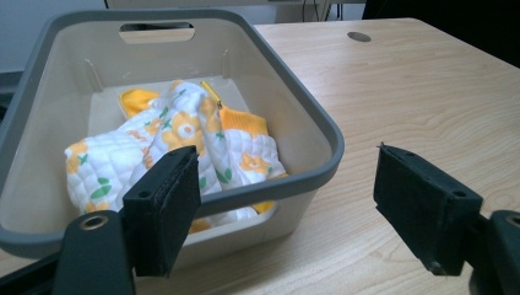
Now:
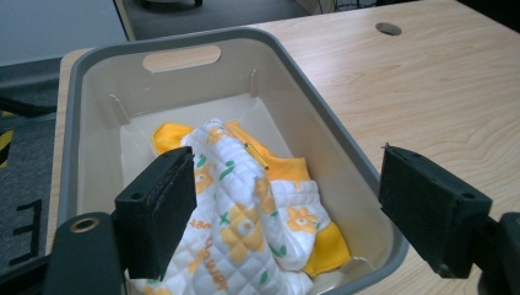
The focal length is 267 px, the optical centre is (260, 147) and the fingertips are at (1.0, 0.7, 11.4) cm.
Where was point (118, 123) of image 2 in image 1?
[91, 90]
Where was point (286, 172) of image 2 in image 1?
[244, 124]
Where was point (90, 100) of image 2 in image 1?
[63, 62]
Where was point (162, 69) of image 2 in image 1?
[138, 41]
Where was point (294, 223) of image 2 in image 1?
[247, 165]
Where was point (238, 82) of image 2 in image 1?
[211, 62]
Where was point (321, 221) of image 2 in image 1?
[275, 169]
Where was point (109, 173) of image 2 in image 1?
[74, 131]
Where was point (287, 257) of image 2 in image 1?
[232, 182]
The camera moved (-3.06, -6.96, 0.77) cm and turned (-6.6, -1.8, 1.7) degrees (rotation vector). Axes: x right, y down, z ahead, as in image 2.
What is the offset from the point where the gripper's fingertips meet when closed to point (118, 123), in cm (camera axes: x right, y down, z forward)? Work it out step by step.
Match in image 1: (91, 90)
Lens distortion: small
Without the rotation = (91, 90) rotated by (6.6, 1.8, -1.7) degrees = (96, 63)
Disparity in y = 63 - 123 = -60 px
Pixels from centre = 63 - 147 = -84 px
Depth = (focal length * move down - pixels from centre * move ahead) / disparity = (267 * (-6.96) - (-84) * 0.77) / (-60) = (-1858.32 - (-64.68)) / (-60) = -1793.64 / (-60) = 29.9 cm
Right of the camera = (x - centre x) * depth / focal length = (118 - 260) * 29.9 / 267 = -15.9 cm
Down from the camera = (y - centre y) * depth / focal length = (123 - 147) * 29.9 / 267 = -2.7 cm
Offset = (right, down, depth) - fingertips = (-15.9, -2.7, 29.9) - (1.0, 0.7, 11.4) = (-16.9, -3.4, 18.5) cm
Would closing now pinch that exact spot? no
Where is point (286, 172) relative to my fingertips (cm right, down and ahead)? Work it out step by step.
Match in image 1: (244, 124)
Lens distortion: small
Without the rotation = (244, 124) rotated by (6.6, 1.8, -1.7) degrees = (251, 93)
Disparity in y = 93 - 172 = -79 px
Pixels from centre = 93 - 147 = -54 px
Depth = (focal length * move down - pixels from centre * move ahead) / disparity = (267 * (-6.96) - (-54) * 0.77) / (-79) = (-1858.32 - (-41.58)) / (-79) = -1816.74 / (-79) = 23.0 cm
Right of the camera = (x - centre x) * depth / focal length = (286 - 260) * 23.0 / 267 = 2.2 cm
Down from the camera = (y - centre y) * depth / focal length = (172 - 147) * 23.0 / 267 = 2.2 cm
Offset = (right, down, depth) - fingertips = (2.2, 2.2, 23.0) - (1.0, 0.7, 11.4) = (1.2, 1.5, 11.6) cm
Would closing now pinch that exact spot? no
